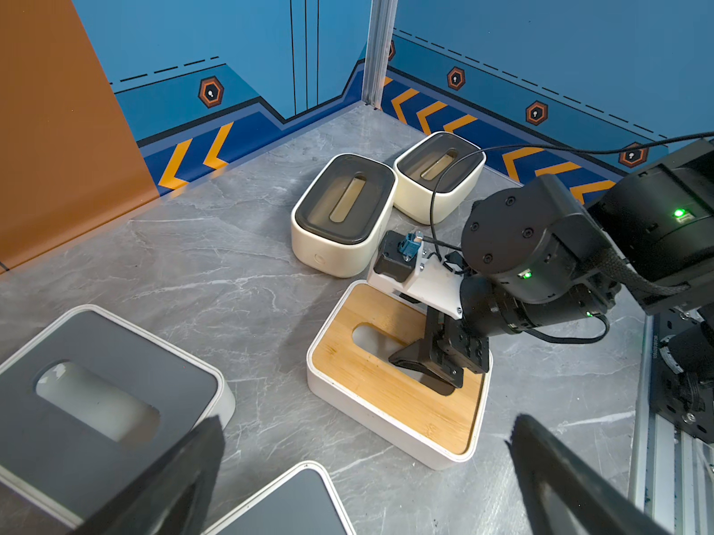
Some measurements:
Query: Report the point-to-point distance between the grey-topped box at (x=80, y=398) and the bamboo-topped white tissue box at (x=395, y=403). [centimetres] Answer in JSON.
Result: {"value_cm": 27.3}
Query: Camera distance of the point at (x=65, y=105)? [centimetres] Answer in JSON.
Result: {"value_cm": 37.2}
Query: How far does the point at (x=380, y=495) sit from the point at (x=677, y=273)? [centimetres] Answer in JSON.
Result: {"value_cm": 29.0}
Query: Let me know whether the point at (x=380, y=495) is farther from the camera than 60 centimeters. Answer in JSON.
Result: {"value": false}
